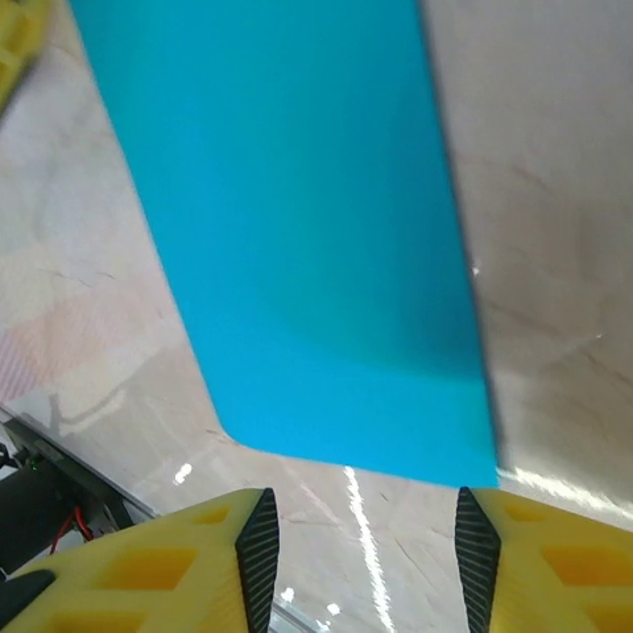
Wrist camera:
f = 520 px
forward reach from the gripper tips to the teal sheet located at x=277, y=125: 42 millimetres.
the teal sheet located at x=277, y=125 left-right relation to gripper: Left.
